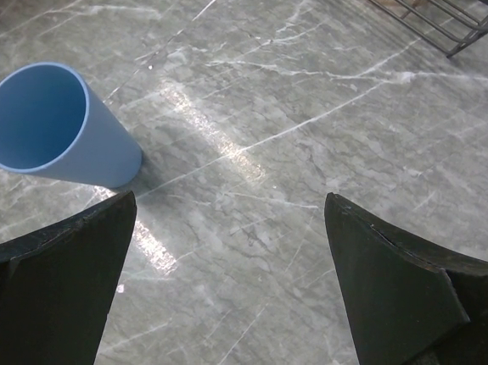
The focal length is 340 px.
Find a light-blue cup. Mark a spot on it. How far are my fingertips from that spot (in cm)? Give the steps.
Where the fingertips would meet: at (227, 201), depth ≈ 14.9 cm
Light-blue cup: at (45, 127), depth ≈ 29.6 cm
Forward = object depth - fingertip depth = 29.6 - 14.9 = 14.7 cm
Right of the fingertips ≈ -16.8 cm
Down from the fingertips ≈ -4.8 cm
Straight-line distance = √(forward² + right² + down²) = √(14.7² + (-16.8)² + (-4.8)²) = 22.8 cm
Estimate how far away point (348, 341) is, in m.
0.290
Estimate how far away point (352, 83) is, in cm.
35.5
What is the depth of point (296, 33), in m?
0.379
